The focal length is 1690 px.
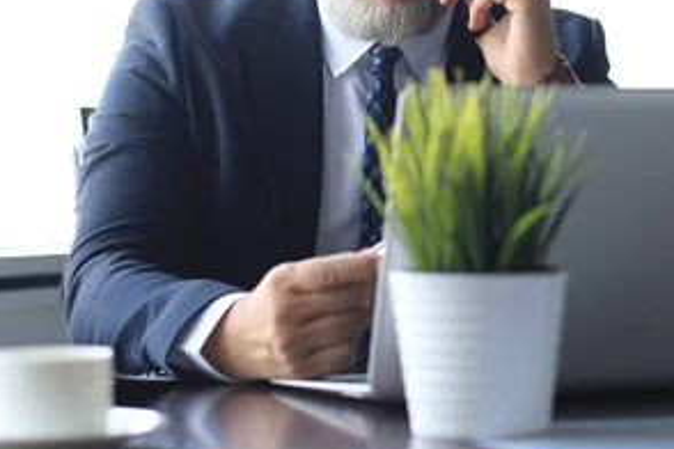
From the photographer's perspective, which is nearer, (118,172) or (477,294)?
(477,294)

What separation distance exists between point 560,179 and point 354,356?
414mm

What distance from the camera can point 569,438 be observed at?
52.2 inches

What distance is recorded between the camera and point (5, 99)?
375cm

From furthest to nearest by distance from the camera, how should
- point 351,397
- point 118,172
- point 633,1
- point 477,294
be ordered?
point 633,1 → point 118,172 → point 351,397 → point 477,294

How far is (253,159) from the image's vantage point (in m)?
2.31

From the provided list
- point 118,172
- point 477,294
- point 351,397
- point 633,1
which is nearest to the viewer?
point 477,294

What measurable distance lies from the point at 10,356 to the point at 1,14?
2.52 meters

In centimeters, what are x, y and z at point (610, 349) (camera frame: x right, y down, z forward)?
(25, 11, 152)

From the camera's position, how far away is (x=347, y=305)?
160 cm

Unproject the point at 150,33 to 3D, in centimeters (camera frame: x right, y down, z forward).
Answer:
(-26, -27, 240)

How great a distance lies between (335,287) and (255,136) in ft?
2.48

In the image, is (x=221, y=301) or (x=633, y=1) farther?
(x=633, y=1)

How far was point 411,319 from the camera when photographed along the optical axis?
4.33ft

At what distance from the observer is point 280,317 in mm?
1604

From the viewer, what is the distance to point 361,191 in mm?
2318

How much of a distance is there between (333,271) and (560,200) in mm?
266

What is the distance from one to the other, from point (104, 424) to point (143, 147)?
3.19 ft

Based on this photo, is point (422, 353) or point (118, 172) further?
point (118, 172)

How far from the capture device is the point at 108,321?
74.5 inches

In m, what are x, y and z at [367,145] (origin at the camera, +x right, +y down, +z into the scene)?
(0.04, -0.11, 2.30)

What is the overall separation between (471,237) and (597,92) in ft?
0.70

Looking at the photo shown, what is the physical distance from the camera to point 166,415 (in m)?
1.50
